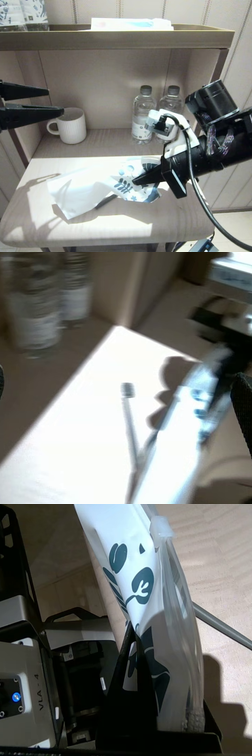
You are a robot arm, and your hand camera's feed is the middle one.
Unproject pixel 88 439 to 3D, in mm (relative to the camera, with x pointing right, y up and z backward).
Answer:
(-48, -77, -374)

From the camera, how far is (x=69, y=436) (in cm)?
37.3

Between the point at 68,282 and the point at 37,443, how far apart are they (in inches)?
8.88

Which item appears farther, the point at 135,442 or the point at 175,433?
the point at 135,442

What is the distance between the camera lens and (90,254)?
1.398 feet

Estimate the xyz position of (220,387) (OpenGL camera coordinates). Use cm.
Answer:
(9.1, -1.0, -30.9)

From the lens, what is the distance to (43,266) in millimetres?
342

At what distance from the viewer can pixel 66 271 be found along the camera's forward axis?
414 mm

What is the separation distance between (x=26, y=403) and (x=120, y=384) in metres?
0.14

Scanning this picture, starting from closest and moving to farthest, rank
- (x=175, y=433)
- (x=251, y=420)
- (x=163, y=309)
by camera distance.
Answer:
(x=251, y=420), (x=175, y=433), (x=163, y=309)

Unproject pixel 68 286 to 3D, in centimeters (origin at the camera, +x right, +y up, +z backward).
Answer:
(-8.2, 12.9, -42.9)

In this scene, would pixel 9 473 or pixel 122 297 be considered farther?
pixel 122 297

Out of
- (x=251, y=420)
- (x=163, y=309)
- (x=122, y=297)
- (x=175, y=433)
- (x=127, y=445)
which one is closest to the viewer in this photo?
(x=251, y=420)

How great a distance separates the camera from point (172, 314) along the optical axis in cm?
172.8

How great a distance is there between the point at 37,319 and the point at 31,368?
8.3 cm

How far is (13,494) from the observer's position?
0.31m

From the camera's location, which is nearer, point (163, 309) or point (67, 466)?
point (67, 466)

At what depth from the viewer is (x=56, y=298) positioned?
38.7 cm

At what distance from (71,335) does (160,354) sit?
14.7 cm

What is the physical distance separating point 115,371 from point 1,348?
0.17m

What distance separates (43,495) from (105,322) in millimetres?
307

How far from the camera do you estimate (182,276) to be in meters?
1.94

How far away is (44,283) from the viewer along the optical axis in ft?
1.16
